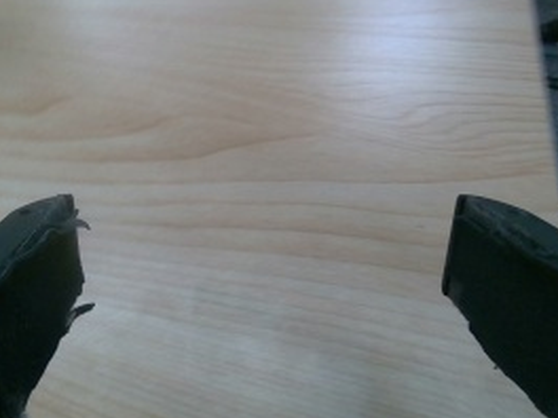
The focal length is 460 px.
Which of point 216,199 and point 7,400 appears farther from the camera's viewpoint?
point 216,199

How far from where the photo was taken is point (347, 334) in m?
0.14

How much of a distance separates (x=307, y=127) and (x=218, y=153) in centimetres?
3.7

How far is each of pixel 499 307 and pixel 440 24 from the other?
0.578 ft

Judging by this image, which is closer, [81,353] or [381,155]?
[81,353]

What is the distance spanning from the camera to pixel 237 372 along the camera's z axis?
0.431 ft

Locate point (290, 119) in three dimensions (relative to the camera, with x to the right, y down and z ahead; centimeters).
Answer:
(0.4, -3.6, 18.6)

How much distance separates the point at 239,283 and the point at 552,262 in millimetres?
92

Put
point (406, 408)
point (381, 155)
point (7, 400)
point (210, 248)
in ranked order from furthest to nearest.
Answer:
point (381, 155), point (210, 248), point (406, 408), point (7, 400)

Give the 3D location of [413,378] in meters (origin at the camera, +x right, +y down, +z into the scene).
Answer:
(0.036, 0.047, 0.132)

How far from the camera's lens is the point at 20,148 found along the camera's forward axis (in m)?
0.18

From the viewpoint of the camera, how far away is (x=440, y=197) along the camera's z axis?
0.17m

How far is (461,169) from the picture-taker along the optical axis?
0.17 metres

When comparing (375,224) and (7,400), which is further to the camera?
(375,224)

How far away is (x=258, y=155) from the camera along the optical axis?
175mm

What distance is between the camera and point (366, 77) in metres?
0.20

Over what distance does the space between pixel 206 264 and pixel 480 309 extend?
0.09 metres

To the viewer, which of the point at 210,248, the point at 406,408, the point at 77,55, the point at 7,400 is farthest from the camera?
the point at 77,55

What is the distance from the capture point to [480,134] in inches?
7.21

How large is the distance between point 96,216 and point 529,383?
0.441 feet

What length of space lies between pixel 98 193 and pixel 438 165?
0.411 ft

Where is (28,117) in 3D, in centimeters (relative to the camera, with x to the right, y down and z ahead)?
(-10.8, -4.0, 18.6)

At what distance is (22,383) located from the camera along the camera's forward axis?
0.07 m
